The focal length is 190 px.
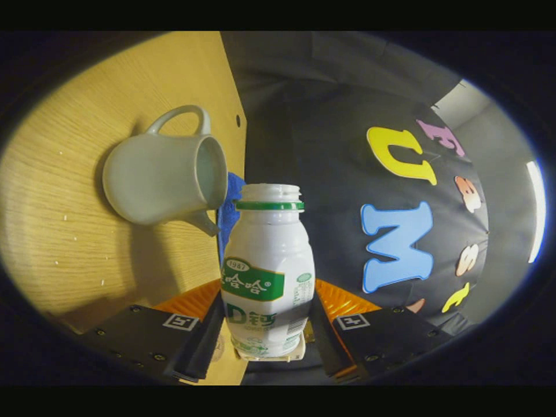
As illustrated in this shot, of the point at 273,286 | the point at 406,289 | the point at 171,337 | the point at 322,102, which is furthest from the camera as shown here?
the point at 322,102

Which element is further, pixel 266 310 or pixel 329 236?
pixel 329 236

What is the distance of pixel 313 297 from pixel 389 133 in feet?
2.70

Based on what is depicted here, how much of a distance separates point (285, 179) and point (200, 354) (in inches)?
24.32

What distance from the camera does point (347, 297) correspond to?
0.10 metres

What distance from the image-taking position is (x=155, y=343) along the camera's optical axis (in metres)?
0.04

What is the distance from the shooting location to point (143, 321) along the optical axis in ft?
0.18

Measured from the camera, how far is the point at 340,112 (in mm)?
683

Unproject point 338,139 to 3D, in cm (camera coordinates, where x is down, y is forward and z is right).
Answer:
(-29.7, 66.1, 23.5)

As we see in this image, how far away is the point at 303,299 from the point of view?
0.10m

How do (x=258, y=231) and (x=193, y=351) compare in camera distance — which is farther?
(x=258, y=231)

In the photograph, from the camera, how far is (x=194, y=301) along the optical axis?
3.63 inches

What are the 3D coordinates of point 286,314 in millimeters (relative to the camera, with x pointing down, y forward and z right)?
(69, 96, 7)

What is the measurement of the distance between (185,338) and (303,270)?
0.07 m

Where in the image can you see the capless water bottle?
(267, 271)

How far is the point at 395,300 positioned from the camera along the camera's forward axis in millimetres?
489

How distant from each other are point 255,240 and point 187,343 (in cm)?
6.4

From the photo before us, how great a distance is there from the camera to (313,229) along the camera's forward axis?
587 millimetres

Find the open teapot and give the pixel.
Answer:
[162, 176]
